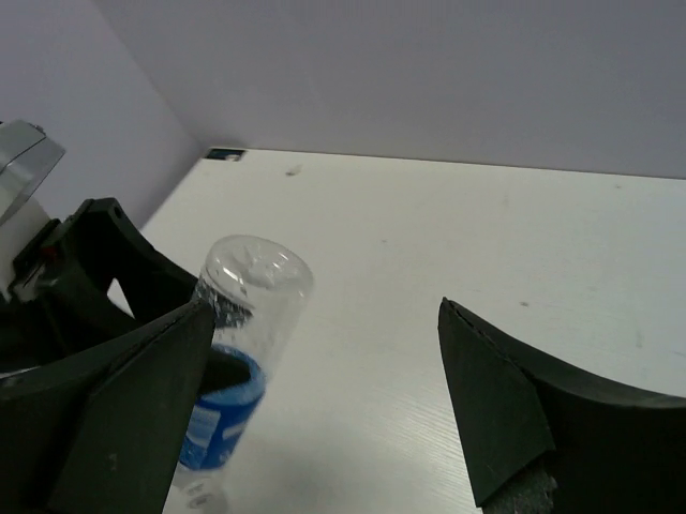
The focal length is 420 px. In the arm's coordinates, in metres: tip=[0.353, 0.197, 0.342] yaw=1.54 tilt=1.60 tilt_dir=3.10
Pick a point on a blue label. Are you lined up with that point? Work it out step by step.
Blue label: pixel (220, 417)
Where the gripper would land, going straight down: (450, 500)
Gap right in the image ~ -0.112 m
Gap up in the image ~ 0.013 m
Image right, in the arm's axes = (cos(yaw), sin(yaw)) = (cos(1.54), sin(1.54)) = (0.031, 1.000)
Image up, in the arm's axes = (-sin(yaw), cos(yaw)) = (-1.000, 0.031)
Move = gap right * image right + gap up * image up = -0.112 * (0.031, 1.000) + 0.013 * (-1.000, 0.031) = (-0.016, -0.112) m
New position = tip + move = (0.353, 0.197) + (-0.016, -0.112) = (0.337, 0.085) m
Length of the move = sqrt((-0.016)**2 + (-0.112)**2) = 0.113 m
Lined up (within 0.02 m)? 0.113 >= 0.02, so no
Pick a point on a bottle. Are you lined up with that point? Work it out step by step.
Bottle: pixel (255, 283)
Where the gripper would land, going straight down: (450, 500)
Gap right in the image ~ -0.072 m
Gap up in the image ~ 0.076 m
Image right, in the arm's axes = (cos(yaw), sin(yaw)) = (cos(1.54), sin(1.54)) = (0.031, 1.000)
Image up, in the arm's axes = (-sin(yaw), cos(yaw)) = (-1.000, 0.031)
Move = gap right * image right + gap up * image up = -0.072 * (0.031, 1.000) + 0.076 * (-1.000, 0.031) = (-0.078, -0.070) m
New position = tip + move = (0.353, 0.197) + (-0.078, -0.070) = (0.275, 0.127) m
Length of the move = sqrt((-0.078)**2 + (-0.070)**2) = 0.105 m
Lined up (within 0.02 m)? 0.105 >= 0.02, so no
